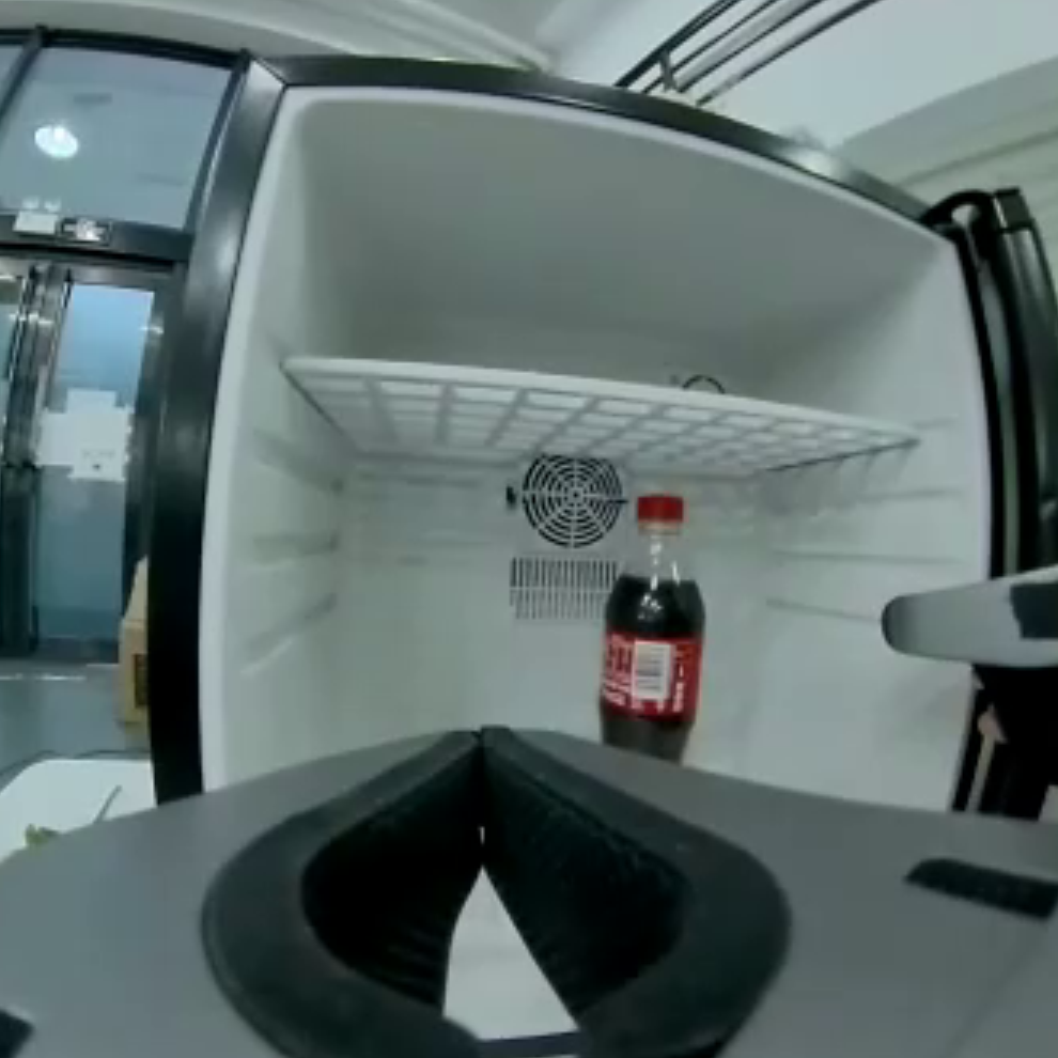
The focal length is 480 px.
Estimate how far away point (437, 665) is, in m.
0.362
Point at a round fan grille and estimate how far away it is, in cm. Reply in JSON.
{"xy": [572, 501], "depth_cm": 37.1}
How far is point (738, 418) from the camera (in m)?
0.241
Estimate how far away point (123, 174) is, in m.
2.310
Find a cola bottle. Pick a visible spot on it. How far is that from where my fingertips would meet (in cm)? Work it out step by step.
Where the fingertips would meet: at (512, 729), depth ≈ 11.0 cm
Cola bottle: at (652, 610), depth ≈ 27.0 cm
Ahead = object depth − fingertip depth = 27.0 − 11.0 = 16.0 cm
Right of the fingertips ≈ 9.3 cm
Down from the fingertips ≈ 0.7 cm
Total distance = √(ahead² + right² + down²) = √(16.0² + 9.3² + 0.7²) = 18.5 cm
